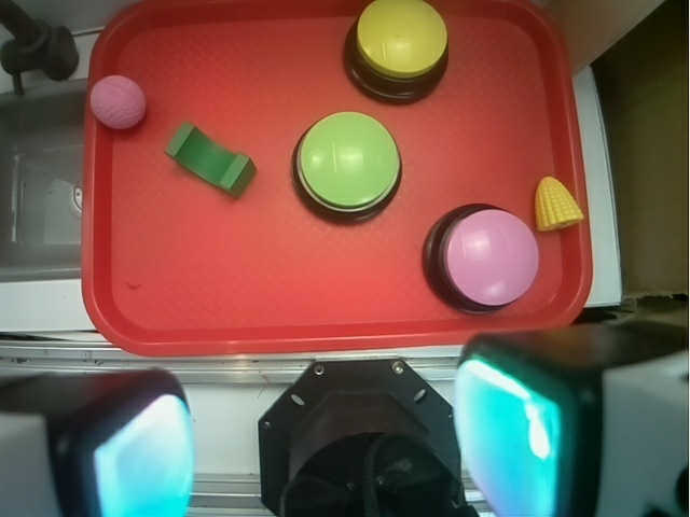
Find the true width of the toy corn. Roughly is fine.
about 29 mm
I'd like to know the width of the pink ball. Roughly is fine.
about 41 mm
Check whether the width of the green button at (348, 164) is under 32 mm.
no
How wide must the gripper open to fit around the green block? Roughly is fine.
about 30 mm
For this image, determine the depth of the pink button at (491, 257). Roughly is fine.
about 249 mm
What's the biggest dimension of the toy corn? Roughly is fine.
about 42 mm
